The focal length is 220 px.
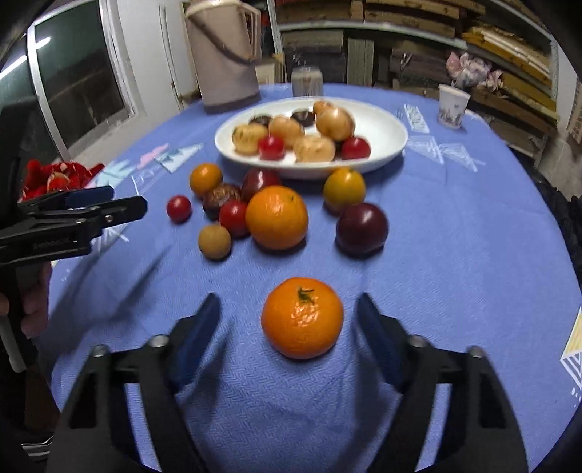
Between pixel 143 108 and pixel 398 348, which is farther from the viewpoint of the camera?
pixel 143 108

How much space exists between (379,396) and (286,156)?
255mm

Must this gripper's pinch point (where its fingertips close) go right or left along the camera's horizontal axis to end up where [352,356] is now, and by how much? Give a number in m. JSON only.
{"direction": "right", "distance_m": 0.038}

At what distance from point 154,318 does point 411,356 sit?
17.4cm

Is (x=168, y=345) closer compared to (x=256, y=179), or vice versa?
(x=168, y=345)

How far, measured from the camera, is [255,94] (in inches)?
19.24

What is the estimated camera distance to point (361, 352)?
0.118 m

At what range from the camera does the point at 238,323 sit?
0.464 ft

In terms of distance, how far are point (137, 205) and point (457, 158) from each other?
39.9 centimetres

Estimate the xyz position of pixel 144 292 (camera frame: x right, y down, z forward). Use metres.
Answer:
(-0.126, 0.046, 0.164)

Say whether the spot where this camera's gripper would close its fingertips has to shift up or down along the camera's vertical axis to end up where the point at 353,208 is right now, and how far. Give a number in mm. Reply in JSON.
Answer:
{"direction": "up", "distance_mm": 59}

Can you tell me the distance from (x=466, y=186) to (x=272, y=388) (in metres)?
0.296

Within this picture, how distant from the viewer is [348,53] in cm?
96.1

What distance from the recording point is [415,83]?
2.971 feet

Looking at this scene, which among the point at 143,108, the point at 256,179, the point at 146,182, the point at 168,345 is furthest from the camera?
the point at 143,108

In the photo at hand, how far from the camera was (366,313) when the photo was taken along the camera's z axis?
0.098 metres

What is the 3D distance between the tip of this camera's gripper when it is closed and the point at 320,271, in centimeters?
4.2

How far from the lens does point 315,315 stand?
0.103 metres

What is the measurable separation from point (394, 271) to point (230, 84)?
1.731ft

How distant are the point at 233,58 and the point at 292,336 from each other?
53.9 centimetres

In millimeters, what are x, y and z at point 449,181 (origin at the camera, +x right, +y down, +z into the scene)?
(201, -72, 216)

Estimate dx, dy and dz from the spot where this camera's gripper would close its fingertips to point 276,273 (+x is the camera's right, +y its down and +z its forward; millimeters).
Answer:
(-9, -11, 36)

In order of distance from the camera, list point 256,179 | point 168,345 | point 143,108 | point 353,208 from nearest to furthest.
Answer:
1. point 168,345
2. point 353,208
3. point 256,179
4. point 143,108

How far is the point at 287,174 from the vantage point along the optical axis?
203 millimetres

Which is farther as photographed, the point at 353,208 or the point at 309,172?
the point at 309,172

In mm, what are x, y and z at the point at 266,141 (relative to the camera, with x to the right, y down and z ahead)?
(-25, -113, 240)

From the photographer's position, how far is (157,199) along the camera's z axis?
0.839ft
